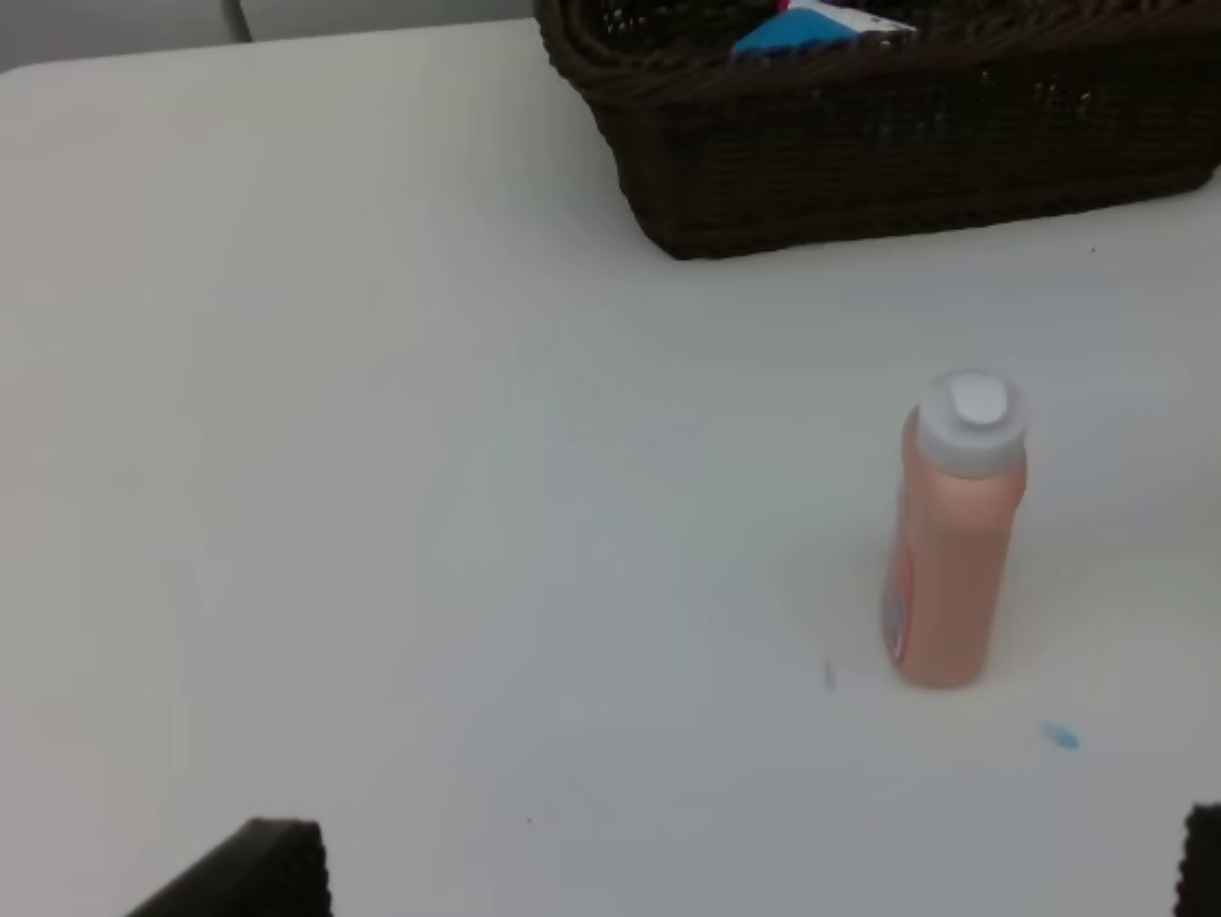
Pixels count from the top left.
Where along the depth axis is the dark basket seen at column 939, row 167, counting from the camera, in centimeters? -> around 51.5 centimeters
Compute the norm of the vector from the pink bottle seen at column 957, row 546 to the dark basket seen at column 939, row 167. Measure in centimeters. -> around 21.2 centimeters
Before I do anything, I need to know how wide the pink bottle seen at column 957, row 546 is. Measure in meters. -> around 0.033 meters
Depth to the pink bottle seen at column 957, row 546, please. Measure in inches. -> around 14.3 inches
